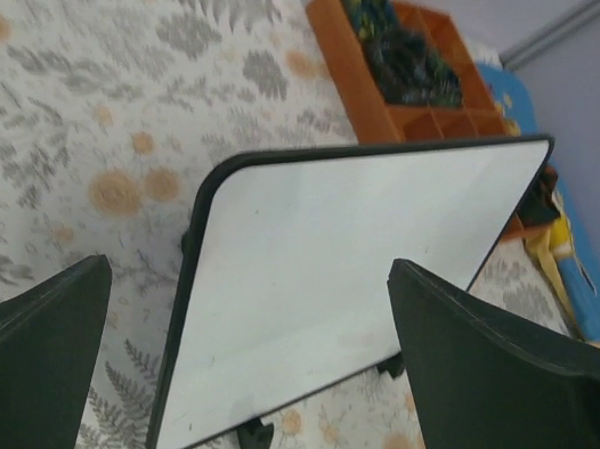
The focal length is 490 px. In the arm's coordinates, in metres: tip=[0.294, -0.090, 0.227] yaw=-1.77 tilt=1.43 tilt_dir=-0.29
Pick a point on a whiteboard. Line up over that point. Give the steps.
Whiteboard: pixel (311, 222)
Where the gripper would land: (81, 384)
Error right in the image ≈ 0.062 m
Error up in the image ≈ 0.055 m
Image right, in the arm's axes = (cos(yaw), sin(yaw)) = (cos(-1.77), sin(-1.77)) = (-0.198, -0.980)
Image up, in the arm's axes = (-sin(yaw), cos(yaw)) = (0.980, -0.198)
Move = error right * image right + error up * image up = 0.062 * (-0.198, -0.980) + 0.055 * (0.980, -0.198) = (0.042, -0.072) m
New position = tip + move = (0.294, -0.090) + (0.042, -0.072) = (0.336, -0.162) m
Distance to move = sqrt(0.042^2 + (-0.072)^2) = 0.083 m
Lined up before the move (within 0.02 m)? 0.083 >= 0.02, so no
